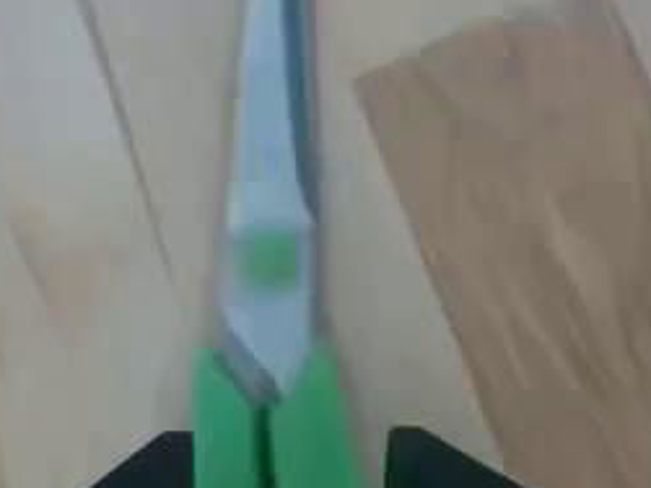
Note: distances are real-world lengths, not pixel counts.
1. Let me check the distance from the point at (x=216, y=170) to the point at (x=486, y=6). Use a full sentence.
As the crow flies, the point at (x=216, y=170) to the point at (x=486, y=6) is 2.2 inches.
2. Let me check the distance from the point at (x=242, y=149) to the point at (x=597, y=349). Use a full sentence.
The point at (x=242, y=149) and the point at (x=597, y=349) sit about 2.8 inches from each other.
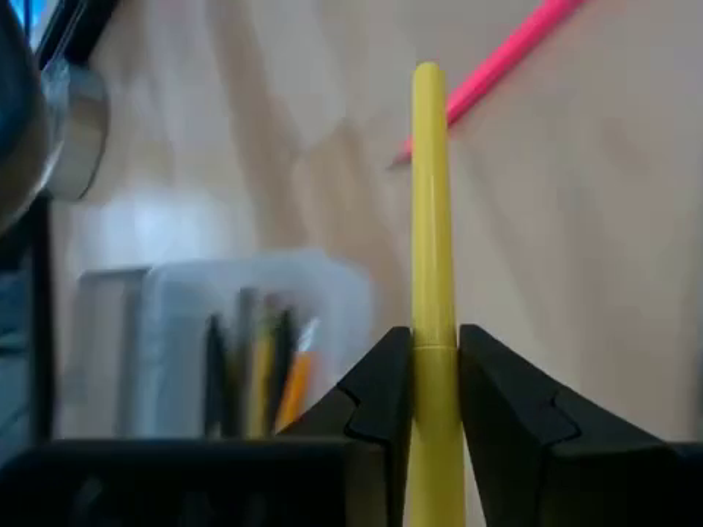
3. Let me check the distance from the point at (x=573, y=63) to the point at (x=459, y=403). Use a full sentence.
As the crow flies, the point at (x=573, y=63) to the point at (x=459, y=403) is 4.8 inches.
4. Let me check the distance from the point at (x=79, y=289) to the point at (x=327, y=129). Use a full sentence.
The point at (x=79, y=289) and the point at (x=327, y=129) sit about 9.2 inches from each other.
